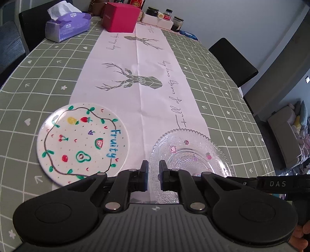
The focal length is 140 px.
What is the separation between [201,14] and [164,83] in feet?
2.658

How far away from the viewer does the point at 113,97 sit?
11.03 inches

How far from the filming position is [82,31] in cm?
39.4

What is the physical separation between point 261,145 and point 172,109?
34.3 cm

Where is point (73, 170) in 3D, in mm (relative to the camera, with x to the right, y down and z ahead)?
(-115, 56, 174)

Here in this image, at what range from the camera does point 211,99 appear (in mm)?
413

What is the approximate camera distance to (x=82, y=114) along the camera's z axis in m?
0.226

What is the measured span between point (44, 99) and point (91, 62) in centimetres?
16.5

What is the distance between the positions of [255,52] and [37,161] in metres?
1.571

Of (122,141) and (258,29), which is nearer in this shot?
(122,141)

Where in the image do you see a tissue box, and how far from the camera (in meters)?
[65, 26], 0.306 meters

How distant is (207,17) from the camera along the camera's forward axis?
2.408 ft

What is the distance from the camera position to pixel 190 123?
0.314 metres

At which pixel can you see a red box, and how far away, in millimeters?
(121, 17), 430 millimeters

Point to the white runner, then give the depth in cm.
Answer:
(141,64), 38.5 cm

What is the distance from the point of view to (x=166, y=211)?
0.187 ft

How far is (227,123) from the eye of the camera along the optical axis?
14.70 inches

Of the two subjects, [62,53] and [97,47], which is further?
[97,47]

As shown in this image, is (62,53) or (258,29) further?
(258,29)

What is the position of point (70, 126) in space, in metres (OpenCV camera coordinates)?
(-0.137, -0.006, 0.208)

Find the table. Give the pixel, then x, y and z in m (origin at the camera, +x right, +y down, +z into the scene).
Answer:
(222,81), at (0.279, -0.200, 0.532)
